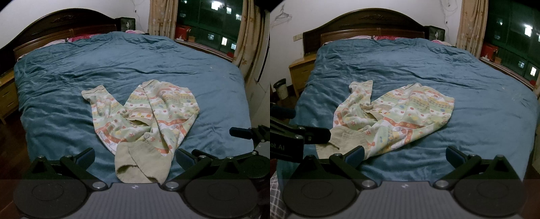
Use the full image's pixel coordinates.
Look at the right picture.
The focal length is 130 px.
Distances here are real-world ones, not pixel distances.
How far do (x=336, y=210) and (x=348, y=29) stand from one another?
2.071 metres

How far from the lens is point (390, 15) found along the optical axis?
1.554 metres

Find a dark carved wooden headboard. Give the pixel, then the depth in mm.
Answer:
[364,22], 1437 mm

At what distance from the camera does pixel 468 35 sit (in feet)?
5.627

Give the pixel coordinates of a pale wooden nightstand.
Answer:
(300, 71)

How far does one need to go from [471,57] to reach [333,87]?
1234mm

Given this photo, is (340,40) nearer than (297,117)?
No

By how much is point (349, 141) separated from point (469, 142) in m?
0.274

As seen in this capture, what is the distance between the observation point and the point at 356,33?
4.738 feet

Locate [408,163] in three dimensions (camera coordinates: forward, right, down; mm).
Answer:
(225, 6, 87)

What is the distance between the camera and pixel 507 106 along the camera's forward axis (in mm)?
438

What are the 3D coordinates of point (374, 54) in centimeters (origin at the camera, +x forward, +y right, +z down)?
(97.0, -26.9, -53.8)

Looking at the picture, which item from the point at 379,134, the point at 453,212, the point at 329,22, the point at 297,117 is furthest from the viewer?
the point at 329,22

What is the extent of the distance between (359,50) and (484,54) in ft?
7.013

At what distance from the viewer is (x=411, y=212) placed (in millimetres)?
37

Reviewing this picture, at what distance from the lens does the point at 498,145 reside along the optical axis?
26.4cm

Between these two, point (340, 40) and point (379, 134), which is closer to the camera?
point (379, 134)

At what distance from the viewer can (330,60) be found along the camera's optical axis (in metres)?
0.887

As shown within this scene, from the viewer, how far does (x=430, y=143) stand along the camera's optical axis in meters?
0.264
